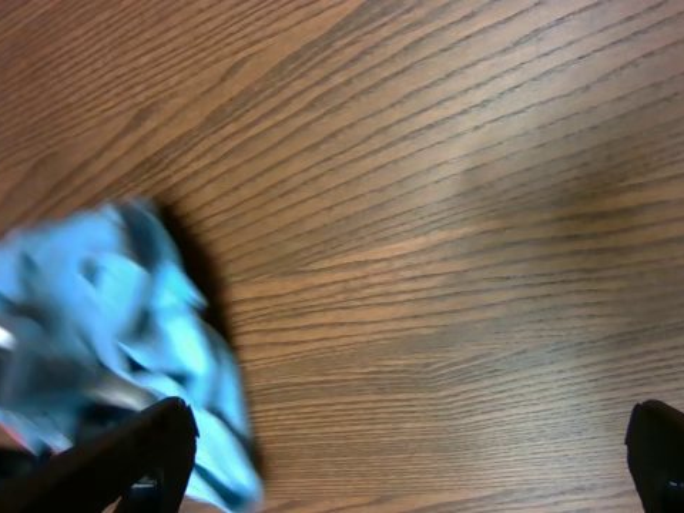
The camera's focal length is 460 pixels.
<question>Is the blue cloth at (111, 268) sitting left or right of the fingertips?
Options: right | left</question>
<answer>left</answer>
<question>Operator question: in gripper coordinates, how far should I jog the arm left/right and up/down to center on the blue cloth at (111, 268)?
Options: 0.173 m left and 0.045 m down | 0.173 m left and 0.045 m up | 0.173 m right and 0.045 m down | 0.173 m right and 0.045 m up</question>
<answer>0.173 m left and 0.045 m down</answer>
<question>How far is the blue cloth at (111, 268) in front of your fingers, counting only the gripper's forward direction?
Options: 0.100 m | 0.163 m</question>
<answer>0.163 m</answer>
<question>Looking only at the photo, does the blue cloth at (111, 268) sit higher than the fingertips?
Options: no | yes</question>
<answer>yes</answer>
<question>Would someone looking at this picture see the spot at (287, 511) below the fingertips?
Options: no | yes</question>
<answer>yes</answer>
